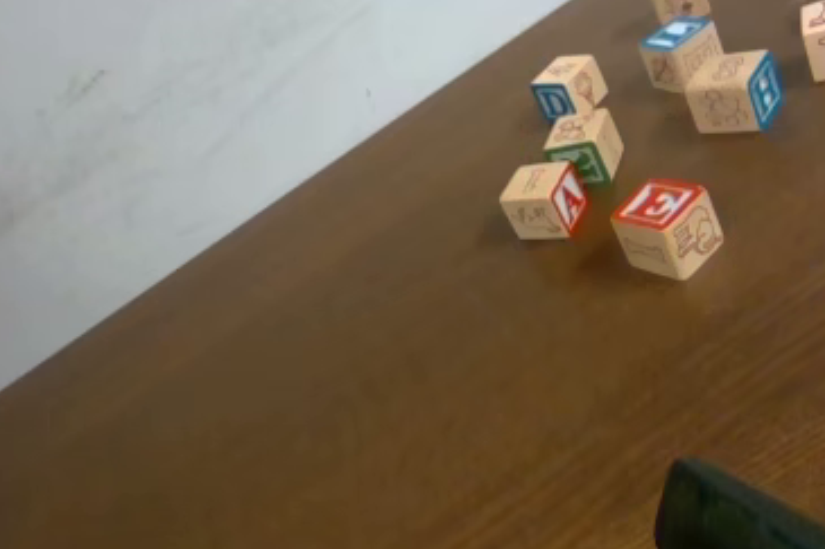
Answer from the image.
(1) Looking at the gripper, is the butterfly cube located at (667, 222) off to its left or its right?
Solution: right
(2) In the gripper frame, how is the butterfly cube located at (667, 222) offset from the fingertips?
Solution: 0.154 meters to the right, 0.056 meters down, 0.211 meters forward
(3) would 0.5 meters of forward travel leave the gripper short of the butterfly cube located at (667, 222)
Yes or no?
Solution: no
